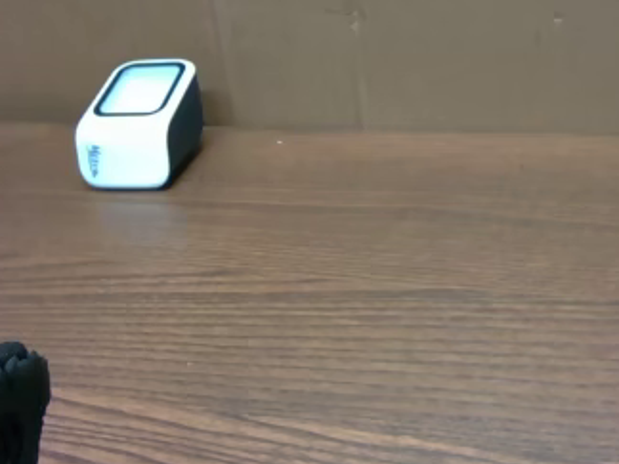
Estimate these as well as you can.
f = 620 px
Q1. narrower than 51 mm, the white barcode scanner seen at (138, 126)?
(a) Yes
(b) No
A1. (b)

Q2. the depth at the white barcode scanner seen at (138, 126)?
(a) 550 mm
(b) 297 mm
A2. (a)

